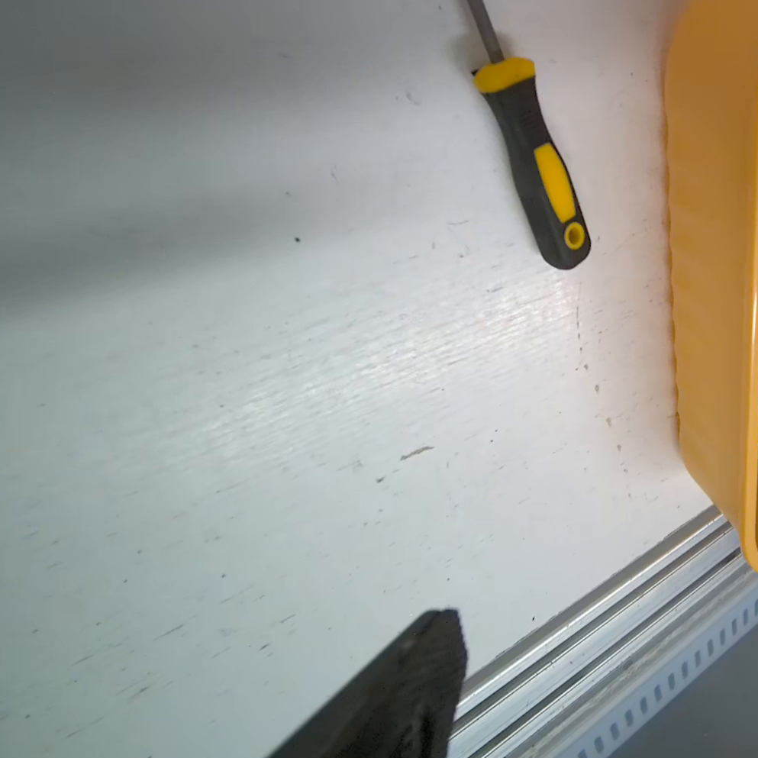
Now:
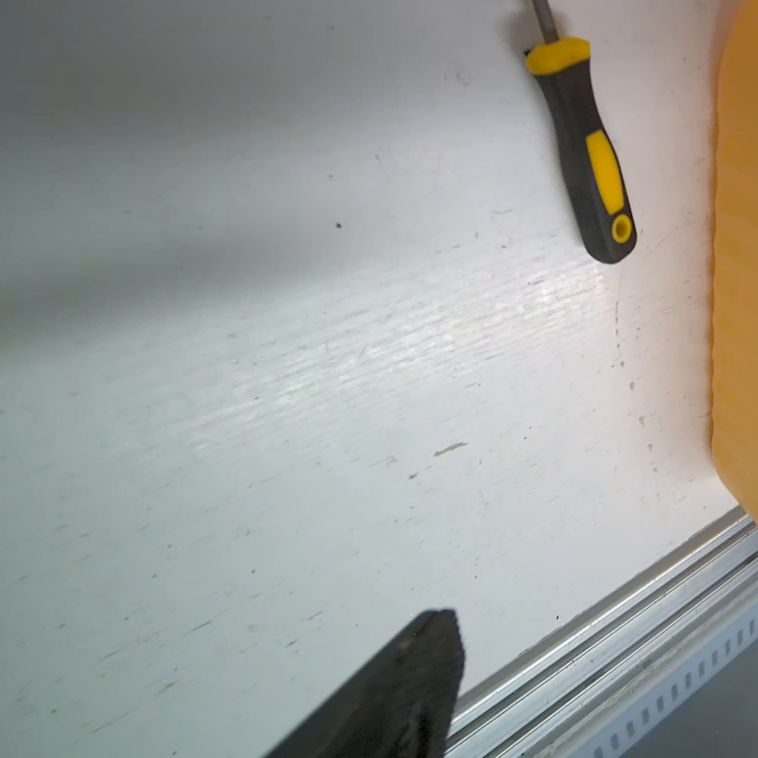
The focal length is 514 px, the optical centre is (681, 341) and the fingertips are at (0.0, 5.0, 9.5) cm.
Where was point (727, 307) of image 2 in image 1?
[686, 305]
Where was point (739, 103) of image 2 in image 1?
[683, 112]
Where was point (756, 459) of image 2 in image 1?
[718, 453]
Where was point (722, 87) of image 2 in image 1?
[668, 98]
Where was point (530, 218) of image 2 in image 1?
[486, 228]
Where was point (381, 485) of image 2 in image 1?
[348, 489]
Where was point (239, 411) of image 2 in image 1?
[204, 420]
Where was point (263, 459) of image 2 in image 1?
[230, 465]
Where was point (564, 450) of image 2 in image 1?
[532, 452]
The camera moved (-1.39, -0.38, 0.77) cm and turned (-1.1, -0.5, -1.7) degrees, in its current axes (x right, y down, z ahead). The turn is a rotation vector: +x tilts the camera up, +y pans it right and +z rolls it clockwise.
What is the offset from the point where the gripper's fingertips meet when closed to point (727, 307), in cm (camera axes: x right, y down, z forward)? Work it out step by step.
In image 1: (686, 305)
Lens distortion: small
Without the rotation = (686, 305) rotated by (1.1, 0.5, 1.7) degrees = (692, 295)
Shift in x = 692 - 727 = -35 px
Pixels from centre = 692 - 681 = 11 px
Depth = (focal length * move right - pixels from centre * move ahead) / shift = (514 * (-1.39) - 11 * 0.77) / (-35) = (-714.46 - 8.47) / (-35) = -722.93 / (-35) = 20.7 cm
Right of the camera = (x - centre x) * depth / focal length = (727 - 681) * 20.7 / 514 = 1.9 cm
Down from the camera = (y - centre y) * depth / focal length = (307 - 341) * 20.7 / 514 = -1.4 cm
From the fingertips = (right, down, depth) - fingertips = (1.9, -1.4, 20.7) - (0.0, 5.0, 9.5) = (1.9, -6.4, 11.2) cm
Is that point where the fingertips would close? no
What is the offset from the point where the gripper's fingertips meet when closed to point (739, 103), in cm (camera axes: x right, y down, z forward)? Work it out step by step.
In image 1: (683, 112)
Lens distortion: small
Without the rotation = (683, 112) rotated by (1.1, 0.5, 1.7) degrees = (695, 100)
Shift in x = 695 - 739 = -44 px
Pixels from centre = 695 - 681 = 14 px
Depth = (focal length * move right - pixels from centre * move ahead) / shift = (514 * (-1.39) - 14 * 0.77) / (-44) = (-714.46 - 10.78) / (-44) = -725.24 / (-44) = 16.5 cm
Right of the camera ~ 1.8 cm
Down from the camera ~ -7.1 cm
From the fingertips = (right, down, depth) - fingertips = (1.8, -7.1, 16.5) - (0.0, 5.0, 9.5) = (1.8, -12.1, 7.0) cm
Is that point where the fingertips would close? no
